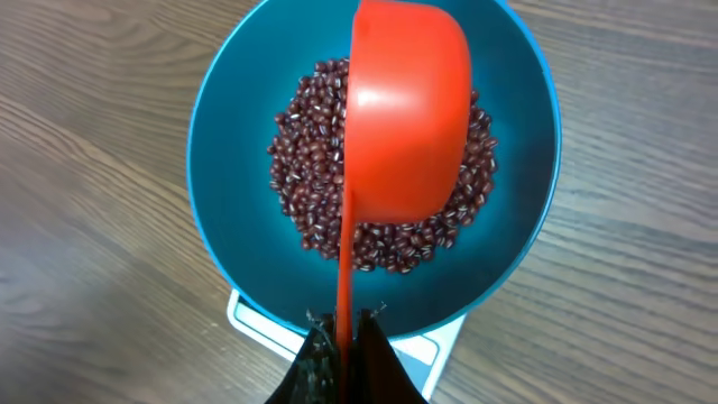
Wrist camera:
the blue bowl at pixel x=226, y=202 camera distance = 19.2 centimetres.
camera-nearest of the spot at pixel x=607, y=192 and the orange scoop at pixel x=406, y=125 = The orange scoop at pixel x=406, y=125.
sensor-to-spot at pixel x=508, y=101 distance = 16.9 centimetres.
